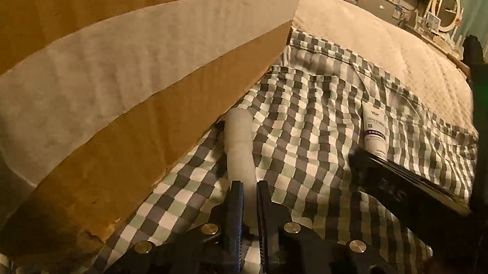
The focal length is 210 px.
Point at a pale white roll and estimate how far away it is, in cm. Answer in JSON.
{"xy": [240, 145], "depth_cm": 14.5}
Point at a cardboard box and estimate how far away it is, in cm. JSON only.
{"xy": [134, 50], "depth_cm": 4.6}
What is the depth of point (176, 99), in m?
0.076
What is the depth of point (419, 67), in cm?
27.9
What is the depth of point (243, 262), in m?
0.104
